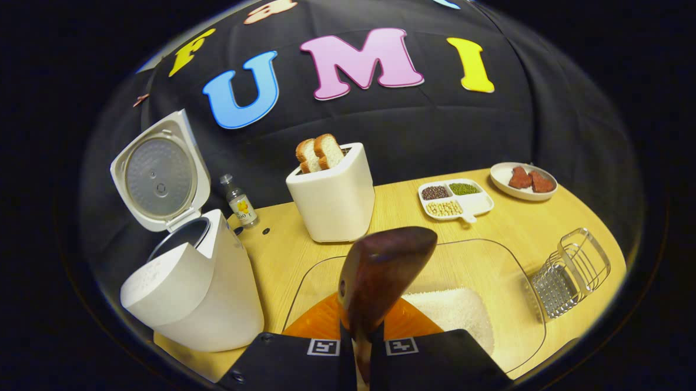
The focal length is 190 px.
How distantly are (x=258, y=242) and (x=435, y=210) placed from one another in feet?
1.382

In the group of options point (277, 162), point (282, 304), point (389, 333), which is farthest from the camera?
point (277, 162)

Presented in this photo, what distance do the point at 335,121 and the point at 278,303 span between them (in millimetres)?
559

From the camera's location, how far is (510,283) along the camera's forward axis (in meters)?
0.155

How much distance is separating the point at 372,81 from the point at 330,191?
1.471 ft

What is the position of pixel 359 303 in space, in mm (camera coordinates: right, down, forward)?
(4, 51, 66)

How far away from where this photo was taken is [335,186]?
0.975ft

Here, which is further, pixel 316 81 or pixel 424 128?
pixel 424 128

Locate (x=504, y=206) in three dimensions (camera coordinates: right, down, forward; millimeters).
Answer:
(331, 22, 299)

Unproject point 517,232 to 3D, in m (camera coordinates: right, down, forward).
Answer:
(0.302, 0.069, 0.228)

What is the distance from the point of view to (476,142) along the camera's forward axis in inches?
21.79

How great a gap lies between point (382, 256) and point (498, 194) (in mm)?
450

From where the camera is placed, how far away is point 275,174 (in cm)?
62.9

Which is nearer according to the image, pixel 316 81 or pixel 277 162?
pixel 316 81

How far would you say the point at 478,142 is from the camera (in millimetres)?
552

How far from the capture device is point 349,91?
502 mm

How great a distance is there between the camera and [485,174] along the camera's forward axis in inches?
17.63

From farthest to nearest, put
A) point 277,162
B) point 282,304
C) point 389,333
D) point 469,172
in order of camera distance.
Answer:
point 277,162, point 469,172, point 282,304, point 389,333

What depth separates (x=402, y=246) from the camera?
0.064m

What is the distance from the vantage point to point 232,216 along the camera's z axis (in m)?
0.635

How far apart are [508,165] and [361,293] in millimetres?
605

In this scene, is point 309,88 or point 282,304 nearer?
point 282,304

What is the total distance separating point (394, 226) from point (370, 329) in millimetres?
298
